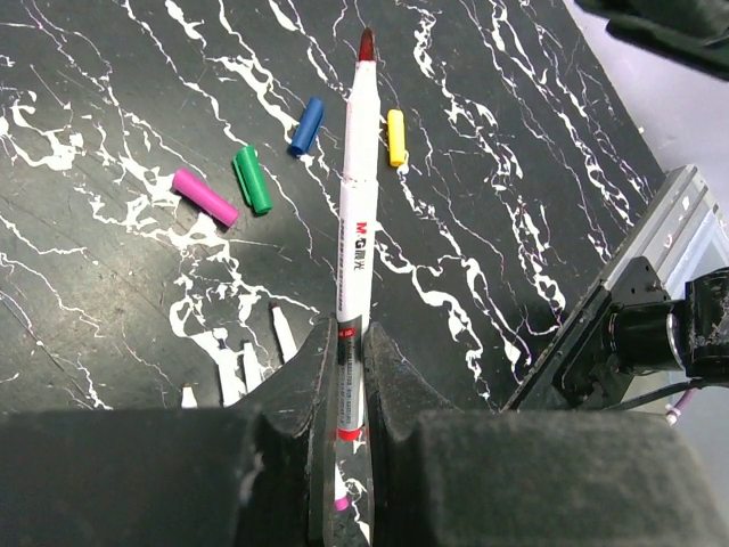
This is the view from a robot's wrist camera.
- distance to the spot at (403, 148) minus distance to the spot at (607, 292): -10 centimeters.
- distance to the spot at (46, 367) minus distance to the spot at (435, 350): -11 centimeters.
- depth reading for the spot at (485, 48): 42 centimeters.
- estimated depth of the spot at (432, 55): 38 centimeters.
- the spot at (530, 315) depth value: 38 centimeters.
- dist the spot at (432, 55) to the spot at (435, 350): 25 centimeters.
